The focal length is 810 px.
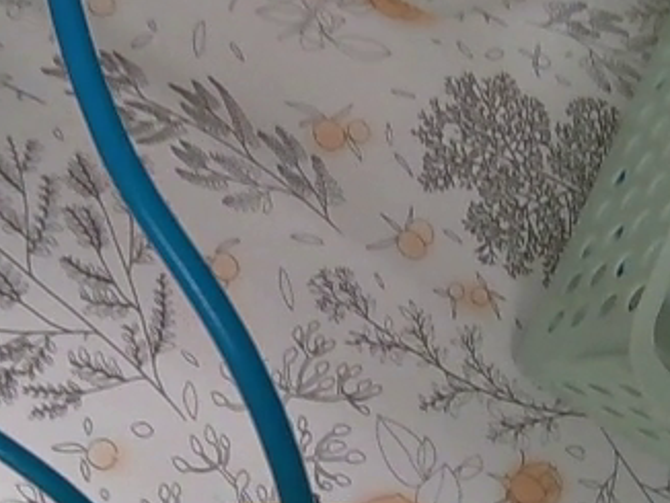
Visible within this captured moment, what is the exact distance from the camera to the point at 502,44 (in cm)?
30.8

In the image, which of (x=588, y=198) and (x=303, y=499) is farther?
(x=588, y=198)

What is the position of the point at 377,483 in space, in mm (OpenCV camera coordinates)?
(13, 75, 261)

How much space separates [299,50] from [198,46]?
0.117ft

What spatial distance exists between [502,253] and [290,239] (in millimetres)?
77

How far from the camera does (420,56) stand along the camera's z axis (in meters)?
0.297

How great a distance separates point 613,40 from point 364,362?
0.166 meters

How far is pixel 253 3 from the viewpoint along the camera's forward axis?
283mm

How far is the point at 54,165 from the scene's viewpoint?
252mm

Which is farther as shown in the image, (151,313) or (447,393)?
(447,393)

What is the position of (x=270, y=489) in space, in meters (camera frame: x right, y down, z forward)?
(-0.020, 0.075, 0.251)

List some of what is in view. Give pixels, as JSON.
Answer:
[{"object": "blue cable", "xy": [167, 237]}]

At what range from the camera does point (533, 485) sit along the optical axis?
0.276 m

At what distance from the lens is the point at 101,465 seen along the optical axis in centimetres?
23.8

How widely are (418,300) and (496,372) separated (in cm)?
3.7

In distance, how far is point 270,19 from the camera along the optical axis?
283mm

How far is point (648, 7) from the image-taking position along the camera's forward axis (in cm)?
33.1
